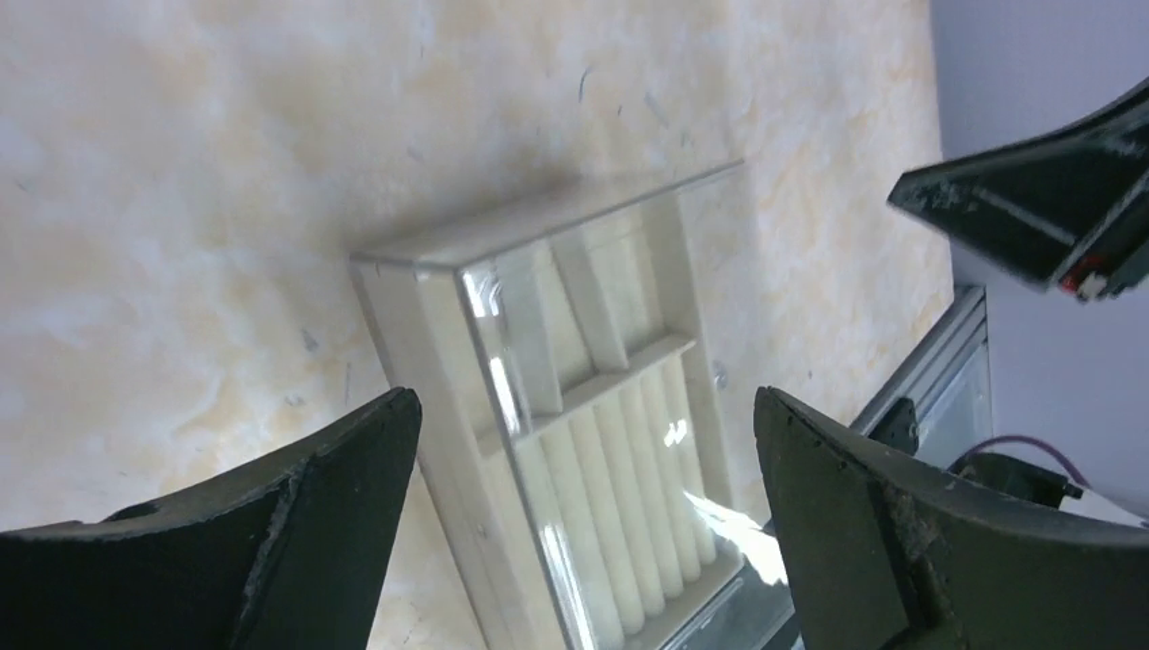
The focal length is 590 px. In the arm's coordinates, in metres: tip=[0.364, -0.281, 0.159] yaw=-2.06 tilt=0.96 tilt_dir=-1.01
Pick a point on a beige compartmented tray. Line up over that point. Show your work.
Beige compartmented tray: pixel (544, 425)
Going straight down, the gripper lands at: (401, 347)
Error right in the picture ≈ 0.042 m
Error up in the picture ≈ -0.031 m
Picture right, in the arm's axes = (cos(yaw), sin(yaw)) = (cos(-2.06), sin(-2.06)) = (-0.470, -0.883)
Picture up, in the arm's axes = (-sin(yaw), cos(yaw)) = (0.883, -0.470)
Move = error right · picture right + error up · picture up = 0.042 · (-0.470, -0.883) + (-0.031) · (0.883, -0.470) = (-0.047, -0.023) m
New position = tip + move = (0.364, -0.281) + (-0.047, -0.023) = (0.317, -0.304) m
Length of the move = √((-0.047)² + (-0.023)²) = 0.052 m
Already lined up (within 0.02 m)? 0.052 ≥ 0.02, so no
